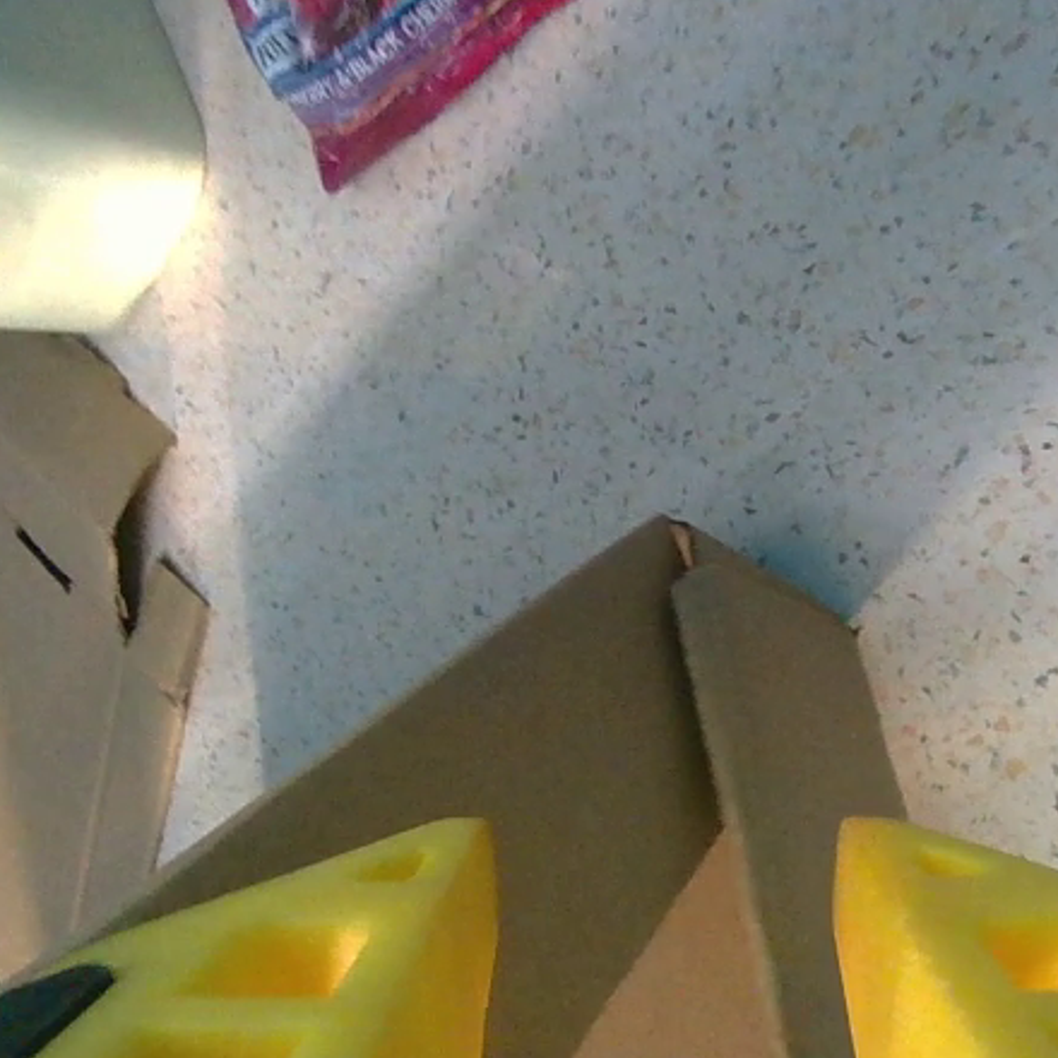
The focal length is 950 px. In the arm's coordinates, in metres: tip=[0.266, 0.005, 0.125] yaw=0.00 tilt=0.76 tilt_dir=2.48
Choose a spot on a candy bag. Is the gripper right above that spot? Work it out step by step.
Candy bag: pixel (366, 25)
Where the gripper would land: (1018, 676)
Error right in the image ≈ -0.156 m
Error up in the image ≈ 0.163 m
Image right, in the arm's axes = (cos(yaw), sin(yaw)) = (cos(0.00), sin(0.00)) = (1.000, 0.000)
Image up, in the arm's axes = (-sin(yaw), cos(yaw)) = (0.000, 1.000)
Move = error right × image right + error up × image up = -0.156 × (1.000, 0.000) + 0.163 × (0.000, 1.000) = (-0.156, 0.163) m
Target = tip + move = (0.266, 0.005) + (-0.156, 0.163) = (0.110, 0.168) m
Length of the move = √((-0.156)² + 0.163²) = 0.226 m
Lined up (within 0.02 m)? 0.226 ≥ 0.02, so no
